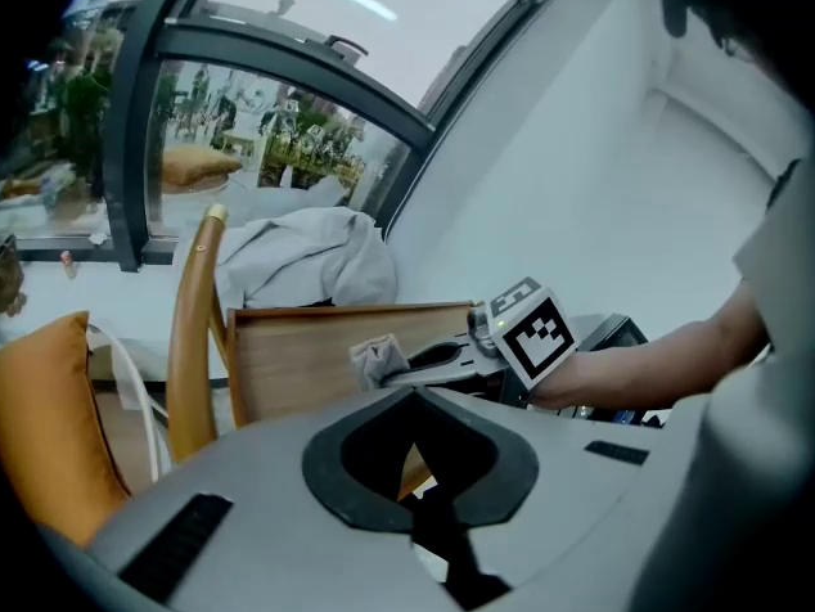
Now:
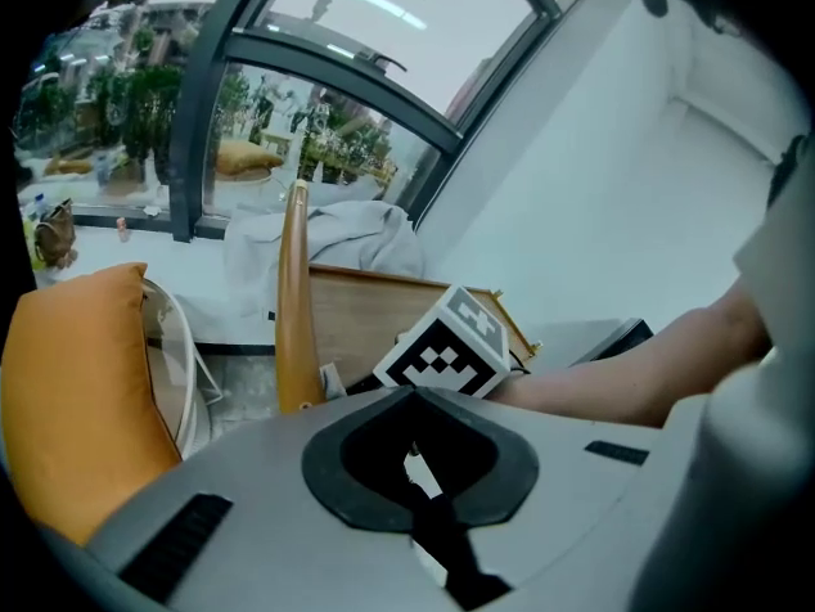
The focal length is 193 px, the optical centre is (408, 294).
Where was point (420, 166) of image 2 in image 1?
[390, 162]
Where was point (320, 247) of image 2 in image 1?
[274, 269]
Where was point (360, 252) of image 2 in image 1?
[322, 271]
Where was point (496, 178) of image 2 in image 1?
[475, 175]
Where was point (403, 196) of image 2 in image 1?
[372, 196]
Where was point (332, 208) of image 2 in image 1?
[288, 219]
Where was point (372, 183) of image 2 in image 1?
[335, 184]
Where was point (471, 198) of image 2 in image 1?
[446, 199]
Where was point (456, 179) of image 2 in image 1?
[430, 177]
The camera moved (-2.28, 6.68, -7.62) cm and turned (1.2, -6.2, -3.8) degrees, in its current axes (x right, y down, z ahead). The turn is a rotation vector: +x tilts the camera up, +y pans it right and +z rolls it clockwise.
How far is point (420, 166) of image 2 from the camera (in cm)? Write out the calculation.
Same point in image 1: (390, 162)
Lens distortion: too large to triangulate
Depth ≈ 81.6 cm
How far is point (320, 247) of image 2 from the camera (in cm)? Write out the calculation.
Same point in image 1: (274, 269)
Lens distortion: too large to triangulate
Depth ≈ 56.2 cm
